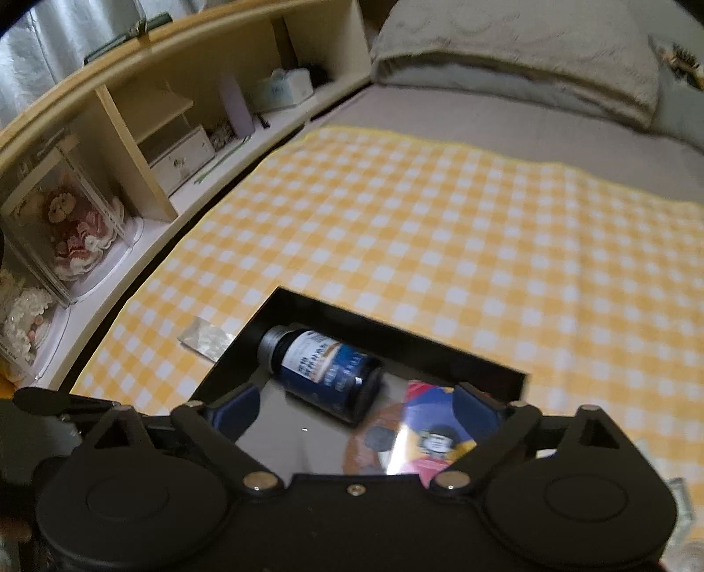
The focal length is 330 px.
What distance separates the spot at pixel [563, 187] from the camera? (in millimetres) Close to 385 mm.
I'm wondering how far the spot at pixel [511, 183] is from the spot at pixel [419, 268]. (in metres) It's about 0.220 m.
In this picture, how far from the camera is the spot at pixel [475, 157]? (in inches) Somewhere near 18.1 in.
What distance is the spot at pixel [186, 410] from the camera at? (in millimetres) Roughly 84 mm from the viewpoint.
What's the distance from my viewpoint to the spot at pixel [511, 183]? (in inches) 16.4 in.
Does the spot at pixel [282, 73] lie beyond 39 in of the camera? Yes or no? No.
